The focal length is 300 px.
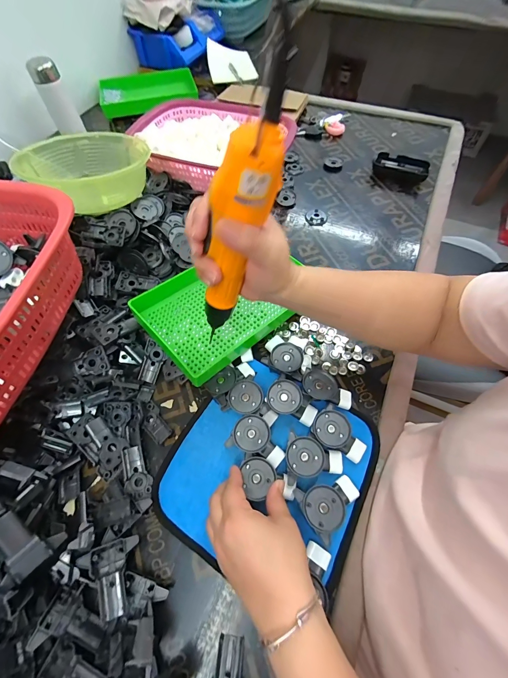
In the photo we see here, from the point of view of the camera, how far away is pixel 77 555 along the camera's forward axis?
11.56 inches

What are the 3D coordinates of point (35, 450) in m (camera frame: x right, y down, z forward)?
(-0.251, 0.128, 0.345)

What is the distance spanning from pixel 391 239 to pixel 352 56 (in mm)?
1718

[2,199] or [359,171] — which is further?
[359,171]

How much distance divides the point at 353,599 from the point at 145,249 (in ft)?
1.715

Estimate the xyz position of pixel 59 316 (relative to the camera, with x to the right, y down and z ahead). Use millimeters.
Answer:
(-247, -29, 382)

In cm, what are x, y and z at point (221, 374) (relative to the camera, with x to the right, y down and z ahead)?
(-4.2, 4.6, 39.2)

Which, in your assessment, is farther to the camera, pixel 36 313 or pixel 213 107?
pixel 213 107

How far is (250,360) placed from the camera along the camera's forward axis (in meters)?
0.413

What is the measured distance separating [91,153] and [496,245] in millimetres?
1706

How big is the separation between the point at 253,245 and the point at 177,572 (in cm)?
33.5

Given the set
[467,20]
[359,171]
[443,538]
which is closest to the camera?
[443,538]

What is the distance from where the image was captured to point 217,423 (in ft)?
1.248

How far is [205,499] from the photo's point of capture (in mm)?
340

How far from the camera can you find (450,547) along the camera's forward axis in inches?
8.39

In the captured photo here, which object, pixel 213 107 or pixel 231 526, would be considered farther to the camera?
pixel 213 107

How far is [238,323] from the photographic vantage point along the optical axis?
0.428 meters

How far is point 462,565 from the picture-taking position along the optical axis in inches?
7.91

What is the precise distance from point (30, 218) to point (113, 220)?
0.117 meters

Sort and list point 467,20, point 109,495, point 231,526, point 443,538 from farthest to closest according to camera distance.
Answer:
point 467,20 > point 109,495 > point 231,526 > point 443,538

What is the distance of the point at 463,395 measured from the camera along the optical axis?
1.944 feet

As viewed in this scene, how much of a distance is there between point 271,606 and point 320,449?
152 mm

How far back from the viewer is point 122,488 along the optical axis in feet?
1.133
